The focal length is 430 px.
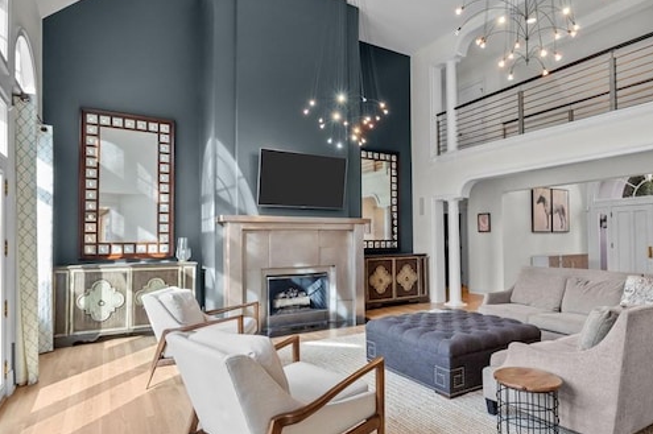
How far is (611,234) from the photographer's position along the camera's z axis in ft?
27.8

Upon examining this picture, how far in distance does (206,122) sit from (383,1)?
3502 mm

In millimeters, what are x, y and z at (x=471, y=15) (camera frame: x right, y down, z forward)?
(2461, -3398, 7163)

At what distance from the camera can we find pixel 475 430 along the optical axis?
2.69 m

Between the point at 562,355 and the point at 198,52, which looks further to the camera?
the point at 198,52

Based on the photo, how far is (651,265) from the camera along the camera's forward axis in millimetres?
7463

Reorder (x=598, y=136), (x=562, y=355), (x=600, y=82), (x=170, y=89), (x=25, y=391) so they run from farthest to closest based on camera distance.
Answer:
(x=600, y=82), (x=170, y=89), (x=598, y=136), (x=25, y=391), (x=562, y=355)

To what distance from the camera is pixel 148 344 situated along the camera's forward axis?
17.2 ft

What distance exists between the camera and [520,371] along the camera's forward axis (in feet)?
8.18

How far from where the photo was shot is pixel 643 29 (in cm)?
714

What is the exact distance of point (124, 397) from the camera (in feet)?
11.7

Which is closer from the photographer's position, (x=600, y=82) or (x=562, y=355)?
(x=562, y=355)

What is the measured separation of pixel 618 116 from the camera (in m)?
5.04

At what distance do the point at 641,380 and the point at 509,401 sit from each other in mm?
818

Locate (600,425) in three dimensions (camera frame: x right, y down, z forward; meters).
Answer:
(1.51, 1.15, 2.20)

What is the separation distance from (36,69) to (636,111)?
6.98 m

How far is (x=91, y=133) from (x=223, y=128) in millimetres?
1695

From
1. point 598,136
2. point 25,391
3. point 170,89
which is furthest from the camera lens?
point 170,89

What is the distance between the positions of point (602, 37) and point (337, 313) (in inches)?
277

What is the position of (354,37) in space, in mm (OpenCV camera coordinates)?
(471, -2929, 7077)

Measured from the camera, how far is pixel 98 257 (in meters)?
5.85

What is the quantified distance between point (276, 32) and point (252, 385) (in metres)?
5.77

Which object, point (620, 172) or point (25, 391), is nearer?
point (25, 391)
